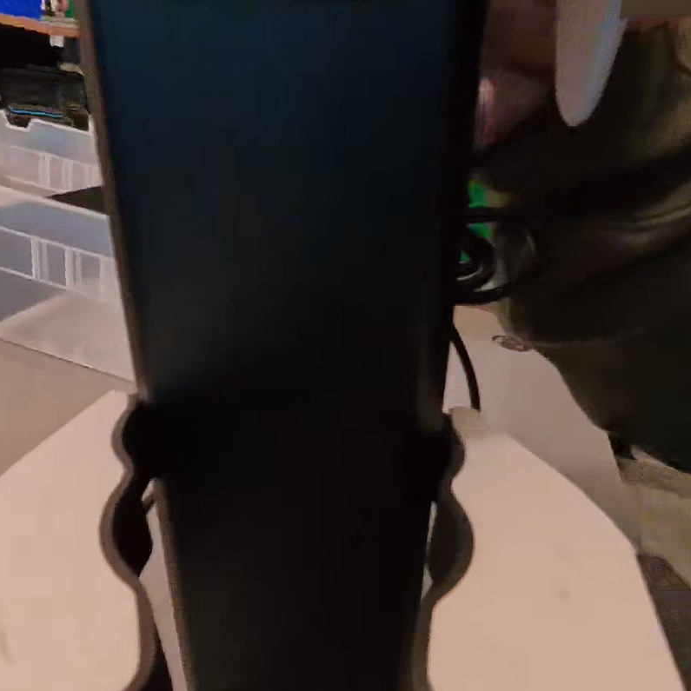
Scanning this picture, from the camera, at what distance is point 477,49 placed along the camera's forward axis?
0.093 meters

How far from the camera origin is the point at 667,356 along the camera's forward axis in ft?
0.918

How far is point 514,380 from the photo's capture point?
1.873 feet

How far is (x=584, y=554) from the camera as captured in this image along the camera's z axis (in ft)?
0.290

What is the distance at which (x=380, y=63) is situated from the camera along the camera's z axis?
92 millimetres

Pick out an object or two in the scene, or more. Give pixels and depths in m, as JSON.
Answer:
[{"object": "hub", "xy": [277, 191], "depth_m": 0.098}]

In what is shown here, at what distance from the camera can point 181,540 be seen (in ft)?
0.397

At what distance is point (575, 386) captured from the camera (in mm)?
315

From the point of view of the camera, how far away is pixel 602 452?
0.485 m
